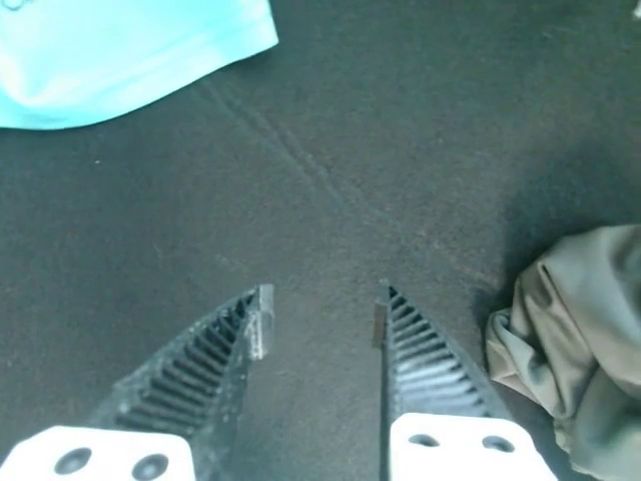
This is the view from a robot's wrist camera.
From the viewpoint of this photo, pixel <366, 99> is 270 millimetres away.
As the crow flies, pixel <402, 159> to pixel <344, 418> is 154 millimetres.
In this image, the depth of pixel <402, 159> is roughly 267 millimetres.
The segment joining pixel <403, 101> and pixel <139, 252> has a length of 183 millimetres.
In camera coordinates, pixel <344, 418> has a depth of 262 millimetres.
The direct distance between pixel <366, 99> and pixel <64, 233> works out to 203 millimetres.
